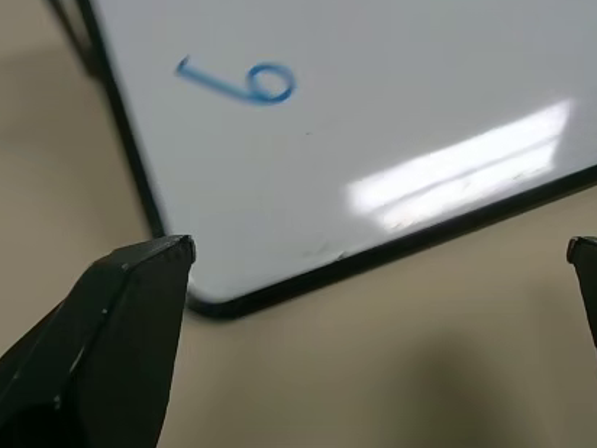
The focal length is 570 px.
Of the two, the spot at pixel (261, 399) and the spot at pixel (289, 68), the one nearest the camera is the spot at pixel (261, 399).
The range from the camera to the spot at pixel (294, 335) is 14.2 centimetres.
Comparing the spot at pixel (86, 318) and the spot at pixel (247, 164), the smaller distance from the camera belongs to the spot at pixel (86, 318).
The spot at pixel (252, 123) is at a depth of 15.2 centimetres.
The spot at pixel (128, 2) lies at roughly 15.6 centimetres from the camera.
